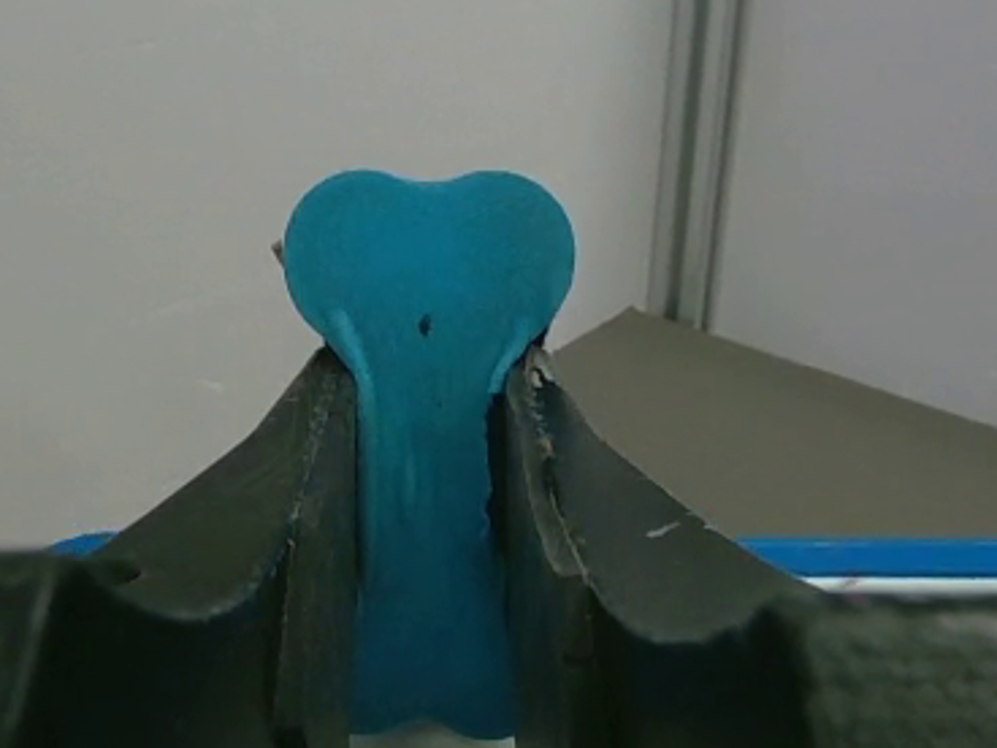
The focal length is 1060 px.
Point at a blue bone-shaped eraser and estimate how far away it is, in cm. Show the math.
Position in the image: (426, 283)
Endpoints: (428, 182), (428, 719)
Span in pixels = 719 - 182 = 537 px
Real span ≈ 6.3 cm
Distance from the camera = focal length × real span / span in pixels = 1060 × 6.3 / 537 = 12.4 cm
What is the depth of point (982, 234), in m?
0.509
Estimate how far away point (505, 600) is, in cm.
11.6
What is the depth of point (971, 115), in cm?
49.8
